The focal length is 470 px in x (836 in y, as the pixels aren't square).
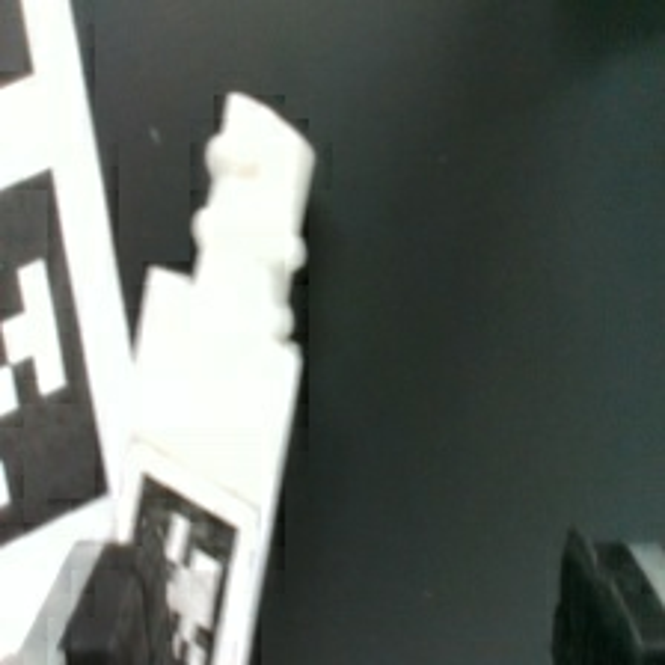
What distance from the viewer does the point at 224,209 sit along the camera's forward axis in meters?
0.101

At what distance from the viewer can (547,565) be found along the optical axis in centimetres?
13.0

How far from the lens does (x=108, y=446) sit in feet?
0.394

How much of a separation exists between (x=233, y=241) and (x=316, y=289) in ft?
0.095

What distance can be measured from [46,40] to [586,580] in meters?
0.136

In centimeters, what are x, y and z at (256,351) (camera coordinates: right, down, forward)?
(-1.6, 0.3, 9.4)

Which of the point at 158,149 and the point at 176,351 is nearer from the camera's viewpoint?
the point at 176,351

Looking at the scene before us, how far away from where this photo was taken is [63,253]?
0.388 ft

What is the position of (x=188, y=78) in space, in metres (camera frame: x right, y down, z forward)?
(-0.038, -0.036, 0.120)

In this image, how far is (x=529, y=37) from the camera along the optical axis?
4.97 inches

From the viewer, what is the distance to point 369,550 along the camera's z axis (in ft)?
0.413

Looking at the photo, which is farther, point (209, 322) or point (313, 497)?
point (313, 497)

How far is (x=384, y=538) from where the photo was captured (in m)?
0.126

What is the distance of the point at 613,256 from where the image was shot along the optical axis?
0.129 metres

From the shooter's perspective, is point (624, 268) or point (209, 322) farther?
point (624, 268)

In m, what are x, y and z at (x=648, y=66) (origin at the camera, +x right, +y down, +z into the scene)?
(0.086, -0.040, 0.129)

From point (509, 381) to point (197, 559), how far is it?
0.276ft

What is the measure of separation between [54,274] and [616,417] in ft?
0.492

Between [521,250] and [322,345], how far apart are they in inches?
2.19

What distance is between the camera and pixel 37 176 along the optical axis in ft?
0.385

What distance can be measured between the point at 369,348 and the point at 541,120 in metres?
0.058
